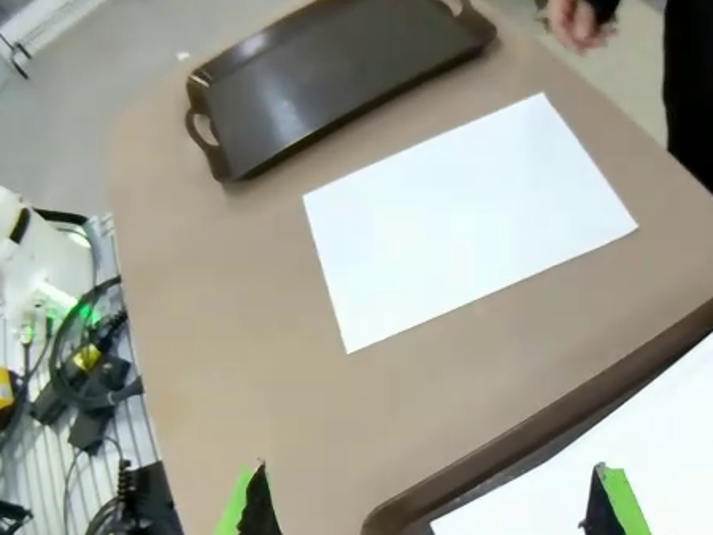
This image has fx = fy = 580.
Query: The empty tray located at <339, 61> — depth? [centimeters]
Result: 72.4 centimeters
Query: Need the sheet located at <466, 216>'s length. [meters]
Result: 0.296 meters
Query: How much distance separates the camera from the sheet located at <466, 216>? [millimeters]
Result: 561 millimeters
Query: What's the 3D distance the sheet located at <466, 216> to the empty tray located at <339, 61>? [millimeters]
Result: 333 millimeters
